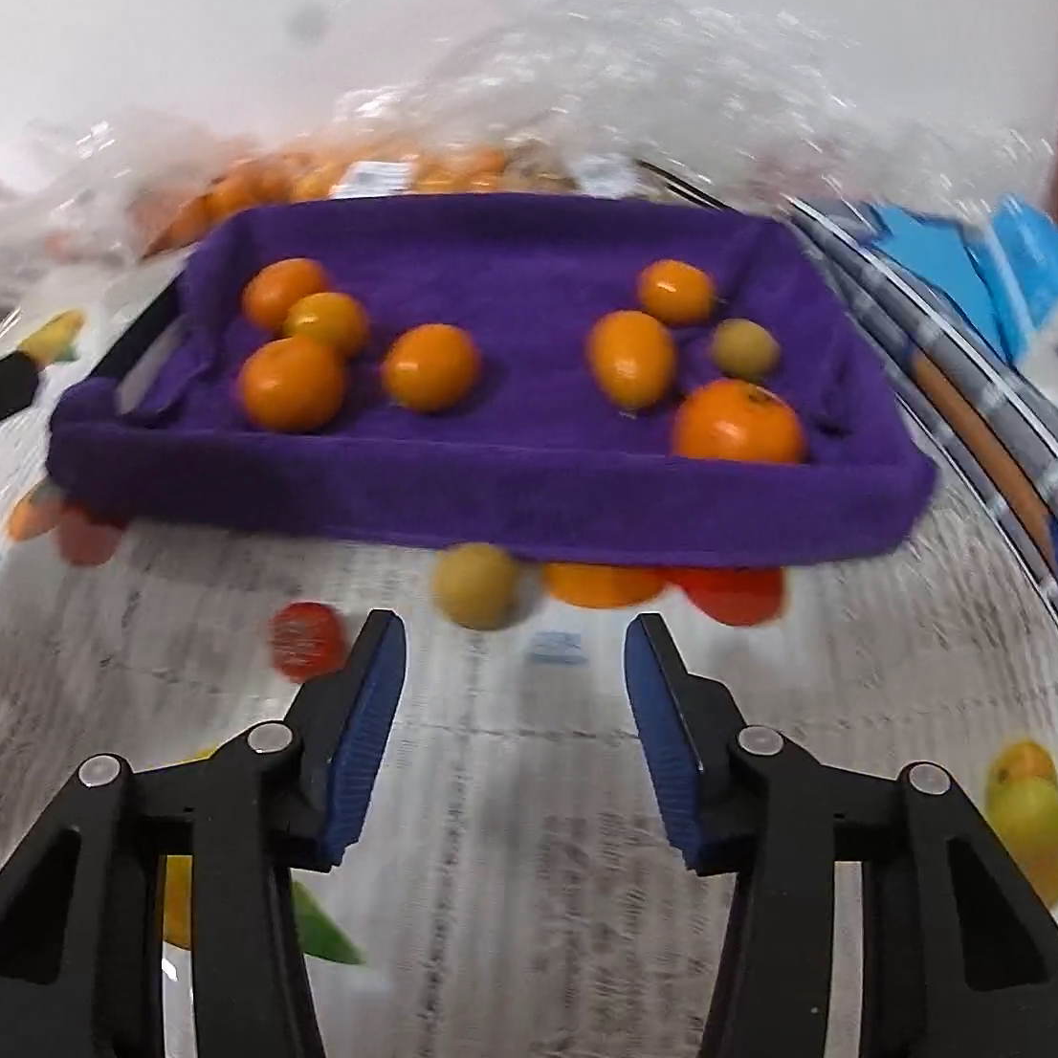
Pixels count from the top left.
If the bright orange @ 294,381 were exchanged with the tan round fruit @ 474,579, would the bright orange @ 294,381 have to travel rightward in the camera's view? Yes
In a horizontally flipped copy of this photo, which side would the tan round fruit @ 474,579 be on compared with the bright orange @ 294,381, right or left? Left
